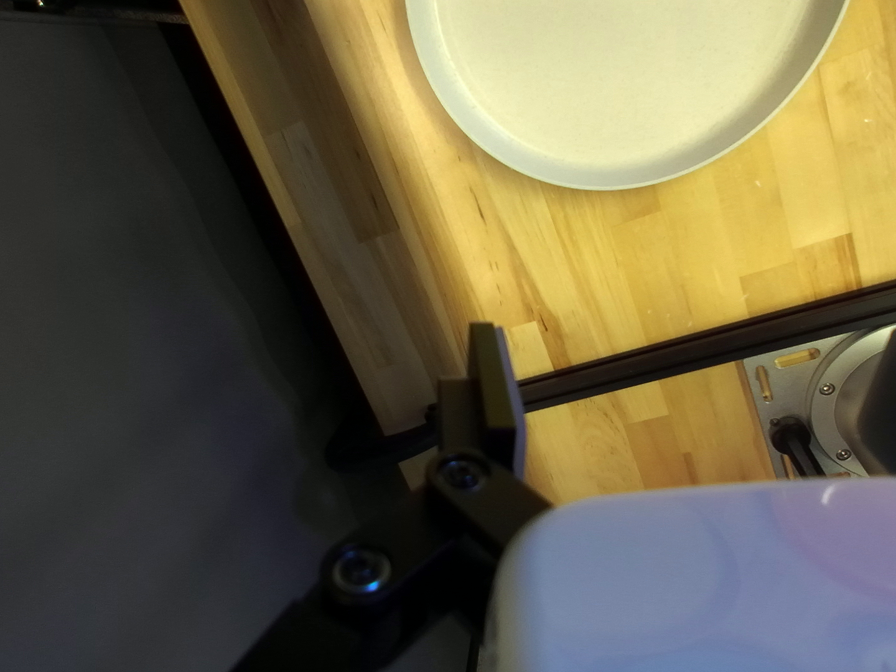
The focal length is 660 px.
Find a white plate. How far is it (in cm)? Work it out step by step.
Location: (616, 87)
Edges: (437, 95), (793, 95)
Size in the image = 793 - 437 = 356 px
True size ~ 21.4 cm
Distance from the camera = focal length * true size / size in the image = 660 * 21.4 / 356 = 39.7 cm
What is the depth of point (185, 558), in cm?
43.5
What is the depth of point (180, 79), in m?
0.590
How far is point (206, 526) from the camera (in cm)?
46.1
